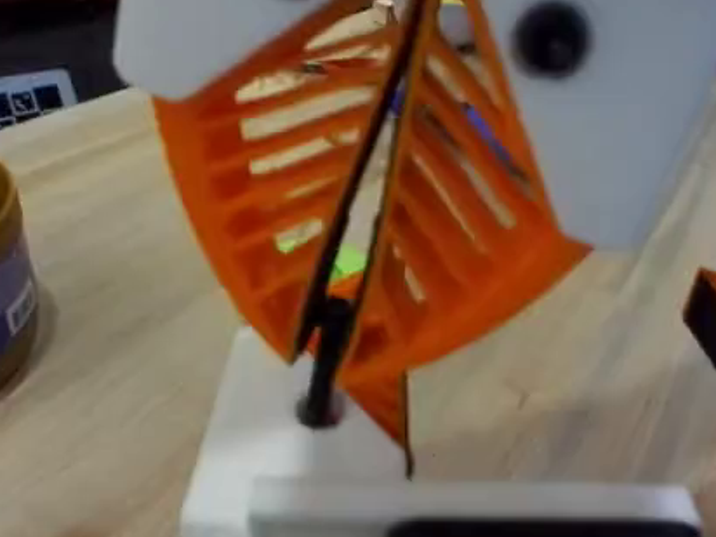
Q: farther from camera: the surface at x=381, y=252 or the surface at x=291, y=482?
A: The surface at x=381, y=252
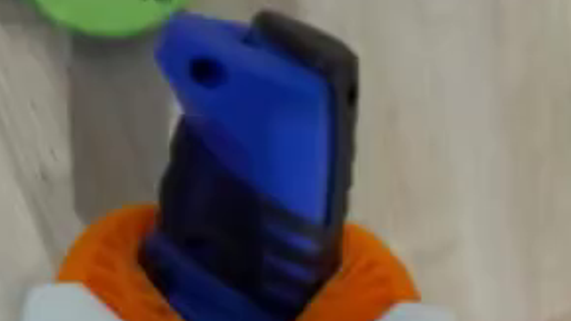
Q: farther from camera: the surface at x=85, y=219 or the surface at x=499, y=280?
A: The surface at x=499, y=280
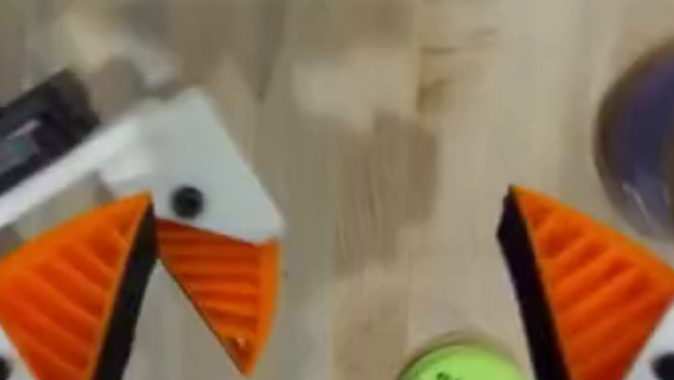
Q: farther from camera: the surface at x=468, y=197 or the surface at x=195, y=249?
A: The surface at x=468, y=197
